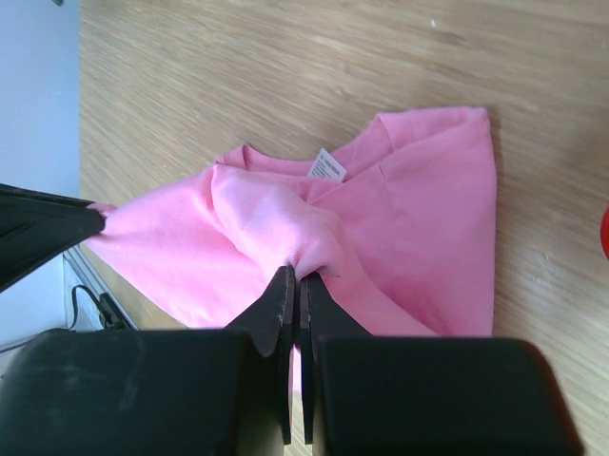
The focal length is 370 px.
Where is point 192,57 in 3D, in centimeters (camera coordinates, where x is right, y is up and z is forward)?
(-11.5, 17.3, 37.6)

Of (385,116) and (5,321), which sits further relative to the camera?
(5,321)

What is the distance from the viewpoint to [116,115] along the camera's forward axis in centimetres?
51.6

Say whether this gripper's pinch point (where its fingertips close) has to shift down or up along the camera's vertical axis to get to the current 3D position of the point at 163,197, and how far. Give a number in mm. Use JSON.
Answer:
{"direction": "up", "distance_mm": 36}

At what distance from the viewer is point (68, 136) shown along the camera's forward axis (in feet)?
2.27

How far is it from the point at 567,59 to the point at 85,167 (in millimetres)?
677

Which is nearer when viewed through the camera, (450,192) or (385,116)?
(450,192)

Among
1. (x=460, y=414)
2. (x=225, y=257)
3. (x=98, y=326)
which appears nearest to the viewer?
(x=460, y=414)

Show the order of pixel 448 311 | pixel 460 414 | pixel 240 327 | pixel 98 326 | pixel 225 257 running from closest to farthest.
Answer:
pixel 460 414 < pixel 240 327 < pixel 225 257 < pixel 448 311 < pixel 98 326

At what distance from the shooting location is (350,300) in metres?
0.18

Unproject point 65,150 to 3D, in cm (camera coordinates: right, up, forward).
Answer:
(-45.6, 14.6, 69.8)

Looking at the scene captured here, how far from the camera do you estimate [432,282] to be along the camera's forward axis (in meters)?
0.23

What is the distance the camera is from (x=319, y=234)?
14.7cm

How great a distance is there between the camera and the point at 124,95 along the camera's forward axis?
49.1 centimetres

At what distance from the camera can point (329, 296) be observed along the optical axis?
10.6 cm

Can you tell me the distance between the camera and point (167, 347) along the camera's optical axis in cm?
3.4

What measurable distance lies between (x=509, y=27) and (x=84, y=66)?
1.945 ft

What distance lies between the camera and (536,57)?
0.19 meters

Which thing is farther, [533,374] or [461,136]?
[461,136]

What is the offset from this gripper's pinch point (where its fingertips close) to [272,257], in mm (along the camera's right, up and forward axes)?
(-11, 5, 6)

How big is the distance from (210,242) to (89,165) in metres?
0.53

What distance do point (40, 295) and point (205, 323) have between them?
2.620ft

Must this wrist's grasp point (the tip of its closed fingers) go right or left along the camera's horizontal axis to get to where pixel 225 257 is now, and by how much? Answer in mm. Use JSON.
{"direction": "left", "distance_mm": 39}

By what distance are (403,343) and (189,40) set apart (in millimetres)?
415

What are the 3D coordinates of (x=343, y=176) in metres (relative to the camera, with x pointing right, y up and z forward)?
(0.027, 0.037, 0.269)

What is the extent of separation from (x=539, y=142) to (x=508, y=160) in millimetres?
17

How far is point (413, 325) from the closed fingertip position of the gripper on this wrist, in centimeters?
8.8
